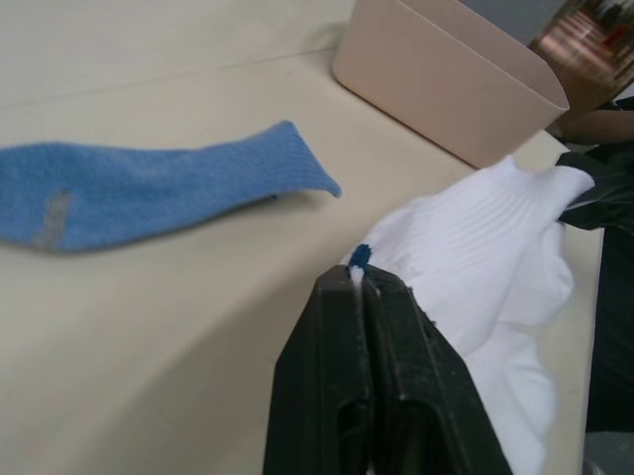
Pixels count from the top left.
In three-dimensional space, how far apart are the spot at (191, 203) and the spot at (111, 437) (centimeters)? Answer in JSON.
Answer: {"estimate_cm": 12.0}
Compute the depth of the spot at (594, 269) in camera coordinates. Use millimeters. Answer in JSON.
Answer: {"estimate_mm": 410}
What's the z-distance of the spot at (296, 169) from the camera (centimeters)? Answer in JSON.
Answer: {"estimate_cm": 25.3}
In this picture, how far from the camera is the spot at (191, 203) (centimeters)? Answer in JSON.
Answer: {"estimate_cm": 22.0}
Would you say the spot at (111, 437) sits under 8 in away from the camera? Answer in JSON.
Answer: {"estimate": true}
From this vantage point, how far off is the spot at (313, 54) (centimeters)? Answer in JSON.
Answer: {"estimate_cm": 44.6}
